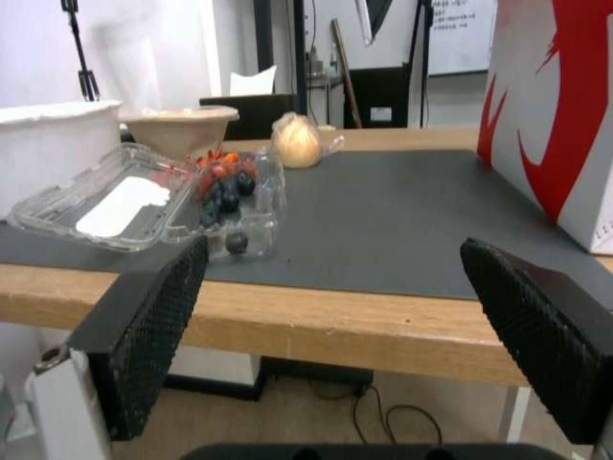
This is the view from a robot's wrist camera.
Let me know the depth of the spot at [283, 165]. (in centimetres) 47.8 centimetres
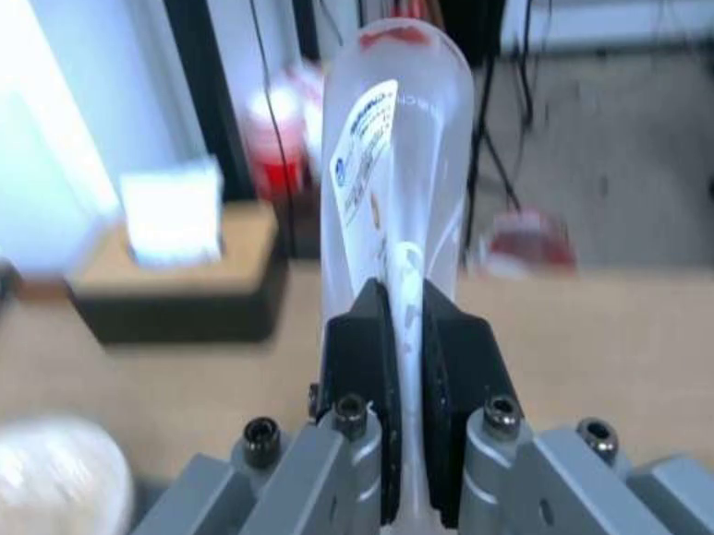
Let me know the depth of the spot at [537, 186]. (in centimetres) 176.3 centimetres
